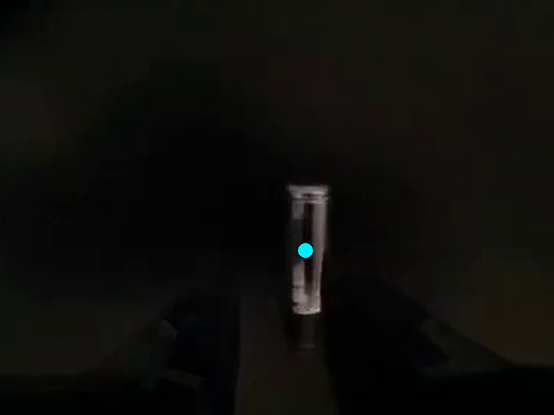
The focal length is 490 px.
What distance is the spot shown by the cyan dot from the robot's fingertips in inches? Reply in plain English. It's 1.0 in.
